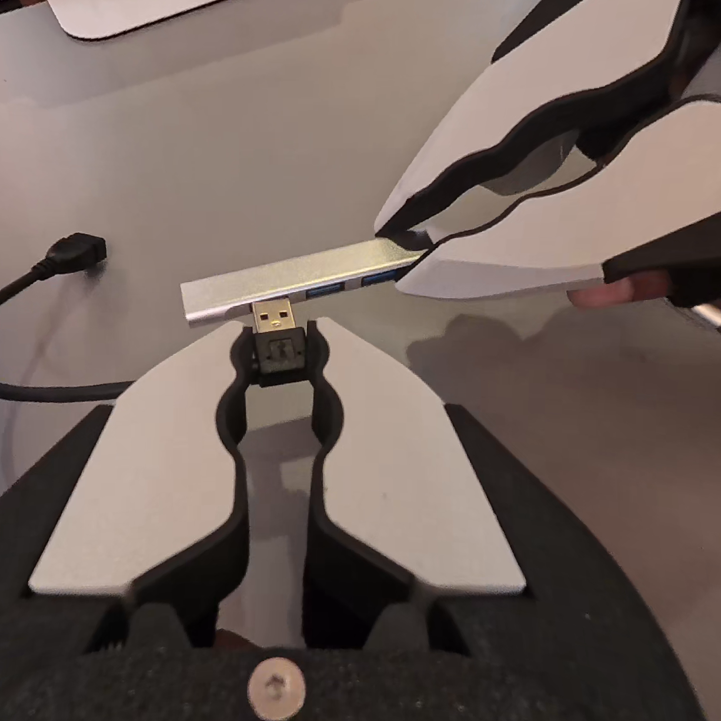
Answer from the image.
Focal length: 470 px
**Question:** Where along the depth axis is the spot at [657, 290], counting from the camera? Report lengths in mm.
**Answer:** Approx. 148 millimeters.

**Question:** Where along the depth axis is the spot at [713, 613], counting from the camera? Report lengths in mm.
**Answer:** Approx. 194 millimeters.

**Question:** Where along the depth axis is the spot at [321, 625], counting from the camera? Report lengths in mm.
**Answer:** Approx. 174 millimeters.

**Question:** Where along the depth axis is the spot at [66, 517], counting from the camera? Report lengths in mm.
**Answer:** Approx. 65 millimeters.

